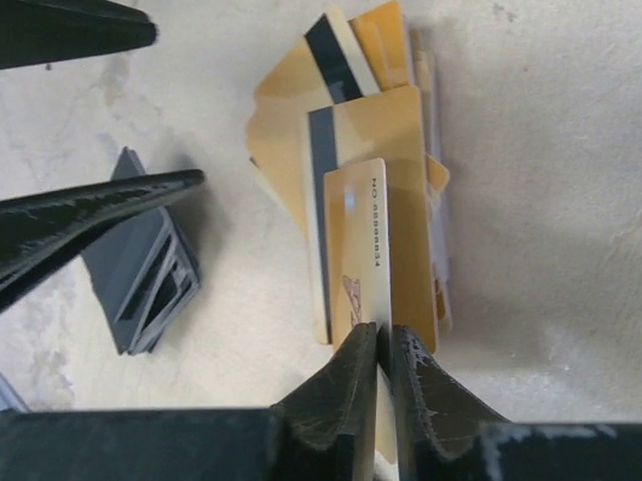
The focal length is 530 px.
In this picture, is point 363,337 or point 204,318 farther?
point 204,318

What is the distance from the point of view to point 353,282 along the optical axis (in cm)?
16.2

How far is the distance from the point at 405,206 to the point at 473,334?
5.6 centimetres

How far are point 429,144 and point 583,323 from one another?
0.08m

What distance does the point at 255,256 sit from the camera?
0.868 ft

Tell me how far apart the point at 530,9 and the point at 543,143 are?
0.141 feet

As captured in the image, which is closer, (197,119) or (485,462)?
(485,462)

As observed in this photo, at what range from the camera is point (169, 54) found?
12.03 inches

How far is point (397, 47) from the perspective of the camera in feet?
0.56

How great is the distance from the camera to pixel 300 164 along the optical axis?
0.653 ft

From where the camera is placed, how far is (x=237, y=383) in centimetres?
28.3

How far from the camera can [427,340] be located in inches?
6.30

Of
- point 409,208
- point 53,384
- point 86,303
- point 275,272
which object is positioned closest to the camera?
point 409,208

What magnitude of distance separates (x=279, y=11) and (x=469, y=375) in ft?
0.58

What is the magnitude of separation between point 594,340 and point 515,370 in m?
0.03

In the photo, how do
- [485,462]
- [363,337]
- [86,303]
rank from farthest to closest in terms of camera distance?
[86,303] → [363,337] → [485,462]

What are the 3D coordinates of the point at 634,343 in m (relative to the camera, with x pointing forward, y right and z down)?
(0.144, 0.093, 0.031)

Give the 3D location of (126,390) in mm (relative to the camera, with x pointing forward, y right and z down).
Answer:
(373, -130, 102)

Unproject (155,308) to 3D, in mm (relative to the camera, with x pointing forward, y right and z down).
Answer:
(299, -88, 37)

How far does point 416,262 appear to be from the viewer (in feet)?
0.52

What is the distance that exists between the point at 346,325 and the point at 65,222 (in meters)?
0.08

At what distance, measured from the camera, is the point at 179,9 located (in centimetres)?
29.6

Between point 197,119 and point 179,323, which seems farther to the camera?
point 179,323
